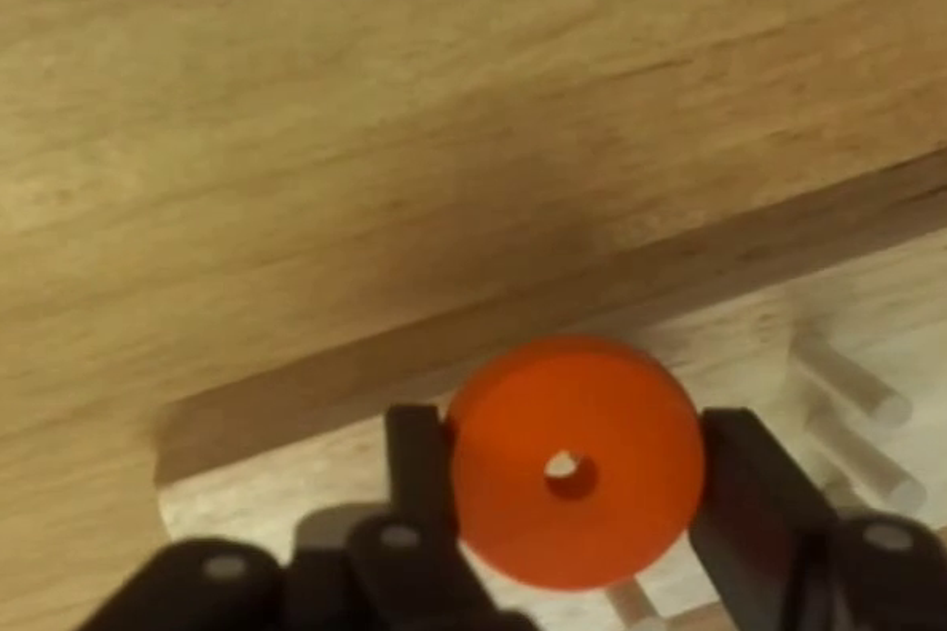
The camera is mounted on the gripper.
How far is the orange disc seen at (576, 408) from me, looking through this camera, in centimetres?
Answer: about 15 cm
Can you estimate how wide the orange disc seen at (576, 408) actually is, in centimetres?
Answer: about 4 cm
